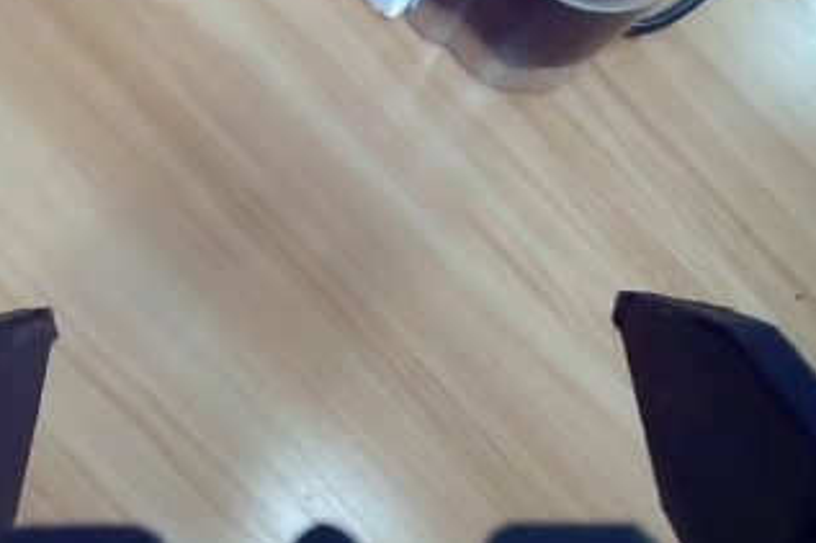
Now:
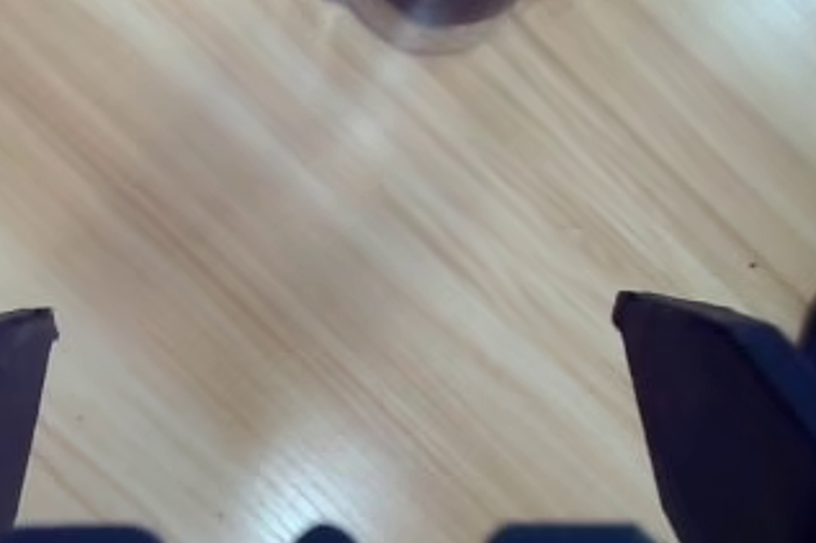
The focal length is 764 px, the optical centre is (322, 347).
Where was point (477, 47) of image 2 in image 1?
[559, 87]
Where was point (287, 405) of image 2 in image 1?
[374, 399]
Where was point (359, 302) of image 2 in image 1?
[442, 310]
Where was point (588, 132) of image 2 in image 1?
[653, 169]
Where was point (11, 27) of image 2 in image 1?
[149, 50]
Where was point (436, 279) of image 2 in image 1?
[512, 293]
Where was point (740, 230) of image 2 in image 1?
[787, 263]
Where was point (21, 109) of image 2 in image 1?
[153, 123]
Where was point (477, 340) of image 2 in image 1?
[547, 351]
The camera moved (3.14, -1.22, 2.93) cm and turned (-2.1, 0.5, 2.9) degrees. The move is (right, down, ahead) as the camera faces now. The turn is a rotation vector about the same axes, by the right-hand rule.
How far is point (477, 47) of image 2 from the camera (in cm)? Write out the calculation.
Match in image 1: (559, 87)
Lens distortion: small
Corrected for the turn = (559, 87) rotated by (2.1, -0.5, -2.9) degrees = (541, 44)
Disparity in x = 541 - 477 = 64 px
Pixels from centre = 541 - 322 = 219 px
Depth = (focal length * move right - pixels from centre * move ahead) / disparity = (764 * 3.14 - 219 * 2.93) / 64 = (2398.96 - 641.67) / 64 = 1757.29 / 64 = 27.5 cm
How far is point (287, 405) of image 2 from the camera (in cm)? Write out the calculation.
Match in image 1: (374, 399)
Lens distortion: small
Corrected for the turn = (374, 399) rotated by (2.1, -0.5, -2.9) degrees = (369, 368)
Disparity in x = 369 - 287 = 82 px
Pixels from centre = 369 - 322 = 47 px
Depth = (focal length * move right - pixels from centre * move ahead) / disparity = (764 * 3.14 - 47 * 2.93) / 82 = (2398.96 - 137.71) / 82 = 2261.25 / 82 = 27.6 cm
